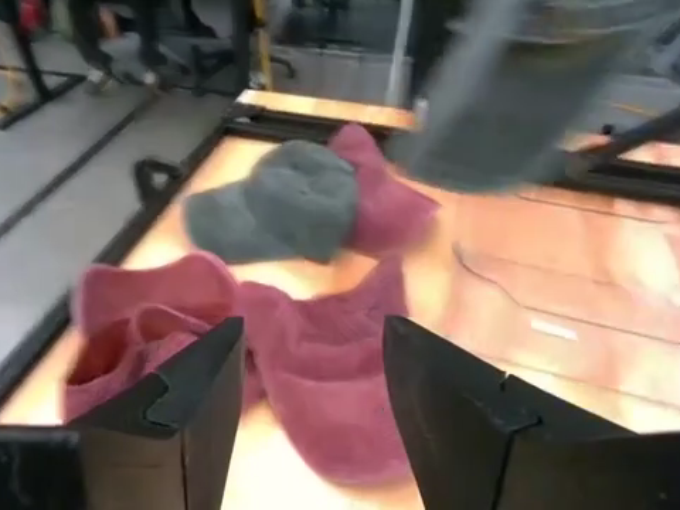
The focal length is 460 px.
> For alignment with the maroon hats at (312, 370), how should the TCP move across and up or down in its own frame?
0.8 in to the right; 6.1 in down
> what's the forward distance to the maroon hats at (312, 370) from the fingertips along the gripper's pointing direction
8.7 in
